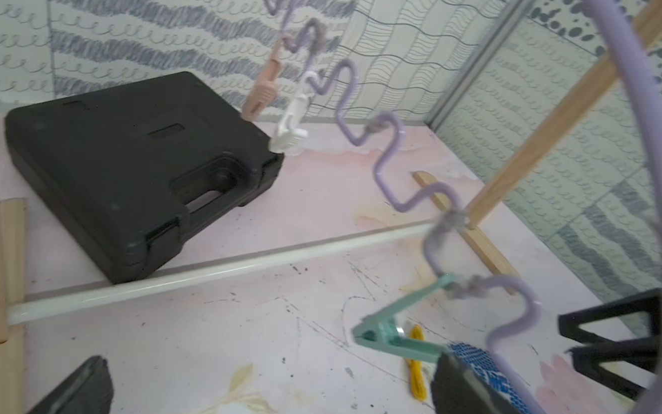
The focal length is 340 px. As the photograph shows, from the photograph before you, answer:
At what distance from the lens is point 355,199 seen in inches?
20.62

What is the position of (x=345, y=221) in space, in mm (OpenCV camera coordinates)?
(15, 17, 478)

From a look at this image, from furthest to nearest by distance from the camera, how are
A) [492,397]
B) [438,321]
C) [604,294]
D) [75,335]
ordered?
[604,294] > [438,321] > [75,335] > [492,397]

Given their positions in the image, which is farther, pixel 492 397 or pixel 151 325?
pixel 151 325

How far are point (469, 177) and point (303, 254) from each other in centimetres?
49.7

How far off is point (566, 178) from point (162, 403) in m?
0.775

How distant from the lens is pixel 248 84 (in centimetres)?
52.1

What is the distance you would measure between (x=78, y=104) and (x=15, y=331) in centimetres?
20.1

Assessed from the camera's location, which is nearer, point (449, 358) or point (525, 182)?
point (449, 358)

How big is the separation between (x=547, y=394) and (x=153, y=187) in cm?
48.1

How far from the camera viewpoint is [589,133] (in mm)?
702

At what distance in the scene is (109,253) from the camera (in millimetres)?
240

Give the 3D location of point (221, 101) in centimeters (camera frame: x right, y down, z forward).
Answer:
(-14.4, -12.9, 41.2)

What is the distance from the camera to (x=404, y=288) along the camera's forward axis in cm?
45.0

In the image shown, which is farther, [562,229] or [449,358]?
[562,229]

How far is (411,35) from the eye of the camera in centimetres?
64.8

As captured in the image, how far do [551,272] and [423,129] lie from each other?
35.4 centimetres

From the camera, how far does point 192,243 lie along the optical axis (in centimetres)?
33.9

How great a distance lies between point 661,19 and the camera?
364mm

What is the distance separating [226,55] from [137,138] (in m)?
0.218

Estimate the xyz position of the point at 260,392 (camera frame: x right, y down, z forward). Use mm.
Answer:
(-61, 144, 286)

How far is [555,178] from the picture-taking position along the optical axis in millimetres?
748

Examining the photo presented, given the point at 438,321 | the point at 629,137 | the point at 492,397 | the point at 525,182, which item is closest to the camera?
the point at 492,397
